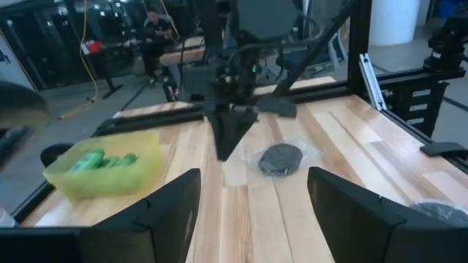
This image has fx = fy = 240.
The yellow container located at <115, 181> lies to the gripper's left.
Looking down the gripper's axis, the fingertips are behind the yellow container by 268 mm.
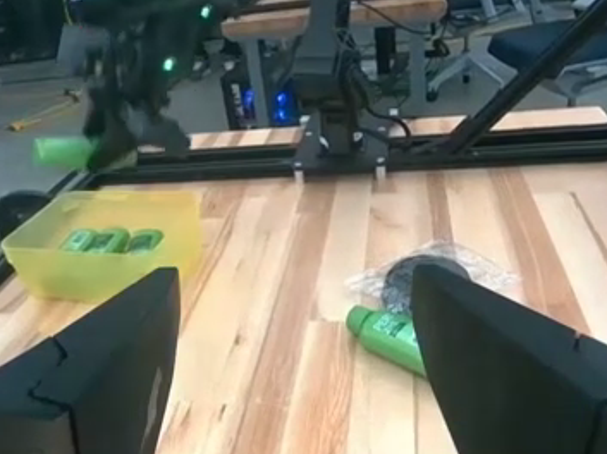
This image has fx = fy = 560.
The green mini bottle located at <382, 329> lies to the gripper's right.
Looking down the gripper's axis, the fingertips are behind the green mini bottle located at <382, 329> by 274 mm.
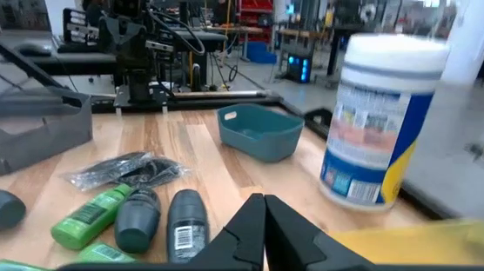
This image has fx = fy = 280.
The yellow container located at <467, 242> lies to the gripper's right.
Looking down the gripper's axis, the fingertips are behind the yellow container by 125 mm.
